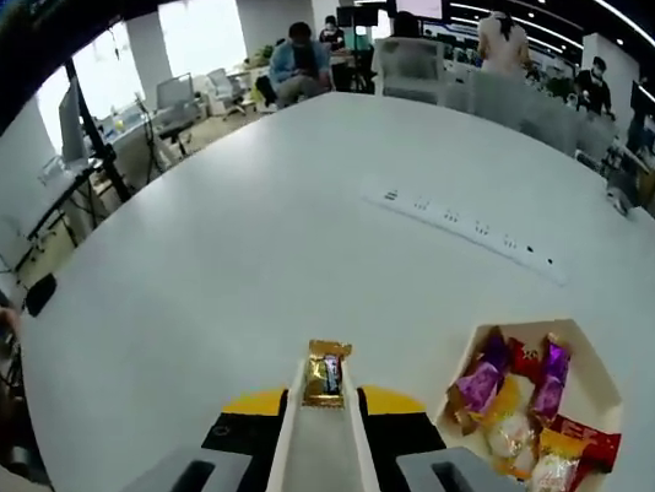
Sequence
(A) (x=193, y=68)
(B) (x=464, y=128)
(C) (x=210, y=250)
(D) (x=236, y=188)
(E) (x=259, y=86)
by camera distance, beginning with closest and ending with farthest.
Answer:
(C) (x=210, y=250), (D) (x=236, y=188), (B) (x=464, y=128), (E) (x=259, y=86), (A) (x=193, y=68)

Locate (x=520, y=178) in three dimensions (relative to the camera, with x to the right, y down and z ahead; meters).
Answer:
(0.357, -0.134, 0.373)

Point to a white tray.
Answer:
(595, 394)

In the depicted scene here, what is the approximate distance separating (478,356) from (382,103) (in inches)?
30.40

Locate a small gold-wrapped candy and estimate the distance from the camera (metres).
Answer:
(326, 373), 0.131 metres

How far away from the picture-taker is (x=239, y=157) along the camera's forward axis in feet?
1.589

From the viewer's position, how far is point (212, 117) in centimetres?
386.4

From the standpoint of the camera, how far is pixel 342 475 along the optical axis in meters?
0.124

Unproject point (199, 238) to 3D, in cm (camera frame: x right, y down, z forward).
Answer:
(-16.8, -1.2, 31.2)

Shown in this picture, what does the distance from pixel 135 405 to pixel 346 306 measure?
0.743ft

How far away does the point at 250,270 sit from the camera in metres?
0.264

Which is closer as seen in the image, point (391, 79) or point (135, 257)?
point (135, 257)

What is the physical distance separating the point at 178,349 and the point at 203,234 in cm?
16.3

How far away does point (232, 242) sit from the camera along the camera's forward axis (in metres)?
0.300

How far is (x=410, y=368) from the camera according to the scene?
178 mm

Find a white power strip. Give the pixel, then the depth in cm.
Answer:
[466,226], 28.7 cm

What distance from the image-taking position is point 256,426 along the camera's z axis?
0.214 ft

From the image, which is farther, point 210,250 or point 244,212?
point 244,212

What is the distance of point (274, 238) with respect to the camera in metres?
0.296

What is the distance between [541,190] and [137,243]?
68.8 cm
